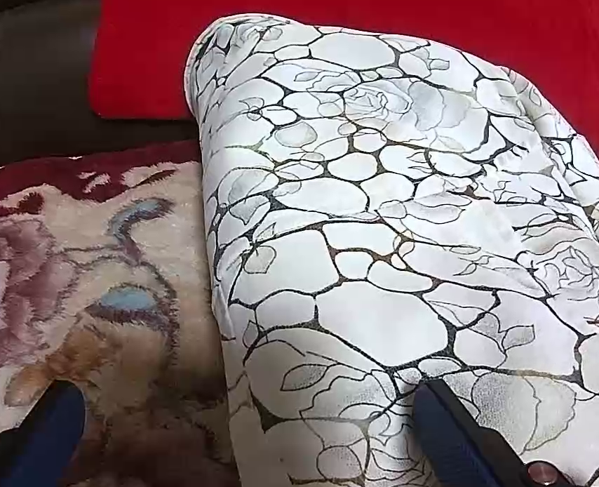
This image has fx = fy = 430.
The point at x=107, y=462 sits 6 in from the camera.
Measured from the camera, the point at x=115, y=254 is 9 in away.
In camera coordinates, the point at x=463, y=6 has a depth of 16 in.
The depth of the point at x=357, y=281 is 5 in.
The nearer to the camera, of the point at x=597, y=361 and the point at x=475, y=243, is the point at x=597, y=361.
The estimated distance from the point at x=374, y=380 to the point at x=475, y=243 is 3 in.
